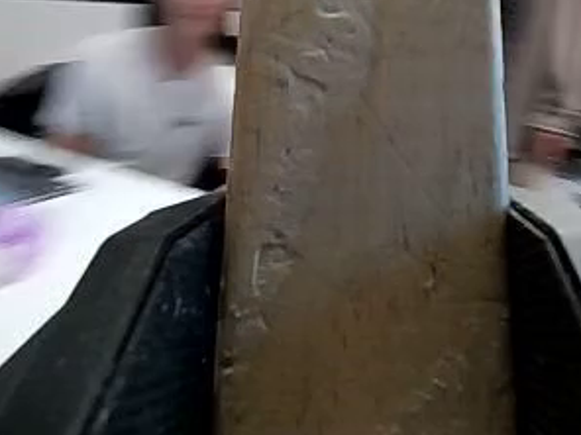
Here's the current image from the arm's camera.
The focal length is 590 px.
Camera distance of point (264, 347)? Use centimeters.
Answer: 7.6 cm or so.
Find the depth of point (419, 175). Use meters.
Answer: I'd estimate 0.076 m.
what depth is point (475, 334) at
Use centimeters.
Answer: It's about 7.4 cm away.
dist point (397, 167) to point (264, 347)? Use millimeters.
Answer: Straight line: 28 mm.
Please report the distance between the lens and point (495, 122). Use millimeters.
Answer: 76 mm or so.
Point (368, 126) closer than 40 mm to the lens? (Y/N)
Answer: N.
